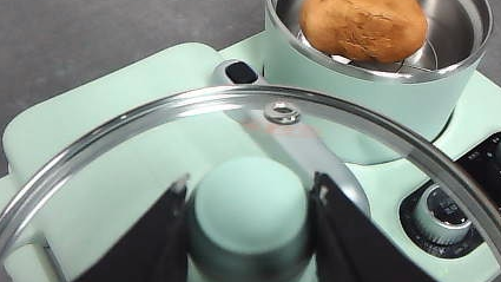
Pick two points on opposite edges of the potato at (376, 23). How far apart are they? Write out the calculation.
Physical size ≈ 9.1 cm
Opposite edges: (301, 9), (427, 34)
Apparent size = √((427 − 301)² + (34 − 9)²) = 128 px
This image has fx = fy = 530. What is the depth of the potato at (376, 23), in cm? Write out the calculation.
Distance = focal length × physical size / apparent size = 530 × 9.1 / 128 = 37.7 cm
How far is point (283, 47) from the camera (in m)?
0.360
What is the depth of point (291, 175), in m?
0.125
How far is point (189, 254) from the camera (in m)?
0.119
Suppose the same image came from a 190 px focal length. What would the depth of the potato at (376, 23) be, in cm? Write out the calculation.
Distance = focal length × physical size / apparent size = 190 × 9.1 / 128 = 13.5 cm
